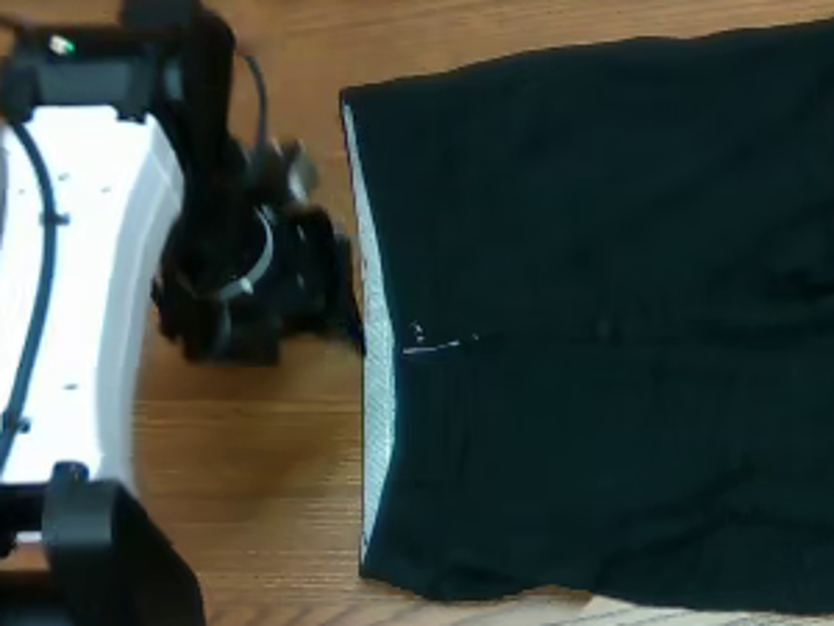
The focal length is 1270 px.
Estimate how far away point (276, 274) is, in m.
0.709
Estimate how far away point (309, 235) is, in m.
0.722
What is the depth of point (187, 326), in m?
0.717
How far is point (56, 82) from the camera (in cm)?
55.4
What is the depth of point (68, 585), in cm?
46.4
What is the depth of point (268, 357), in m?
0.803
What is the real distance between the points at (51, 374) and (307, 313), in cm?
24.8
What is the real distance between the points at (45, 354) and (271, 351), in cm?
32.1
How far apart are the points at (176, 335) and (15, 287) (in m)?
0.214
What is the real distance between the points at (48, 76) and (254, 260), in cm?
15.8
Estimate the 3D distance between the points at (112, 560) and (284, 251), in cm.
30.1
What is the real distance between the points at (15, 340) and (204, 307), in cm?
23.0
